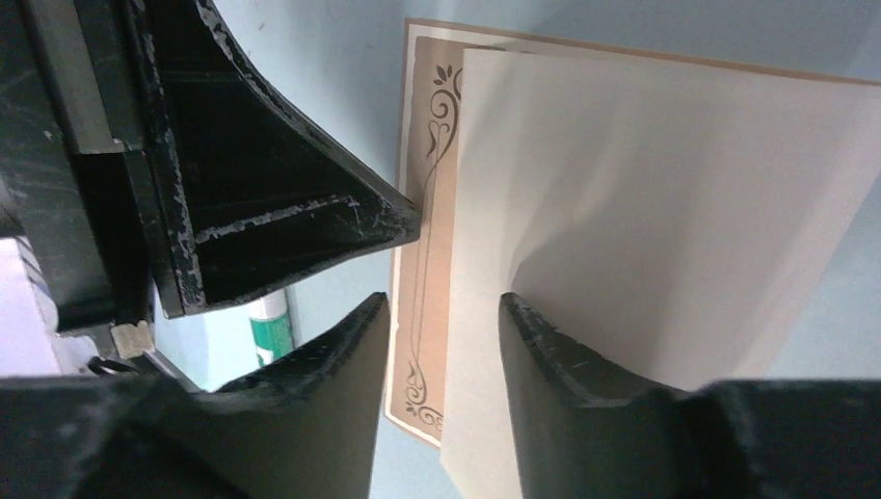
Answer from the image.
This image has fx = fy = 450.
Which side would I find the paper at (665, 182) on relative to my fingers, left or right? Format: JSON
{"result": "right"}
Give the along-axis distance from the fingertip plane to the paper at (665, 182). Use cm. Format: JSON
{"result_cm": 1.0}
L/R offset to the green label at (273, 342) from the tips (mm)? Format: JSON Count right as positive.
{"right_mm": -91}
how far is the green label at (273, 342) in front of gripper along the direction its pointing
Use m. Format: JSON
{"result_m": 0.032}
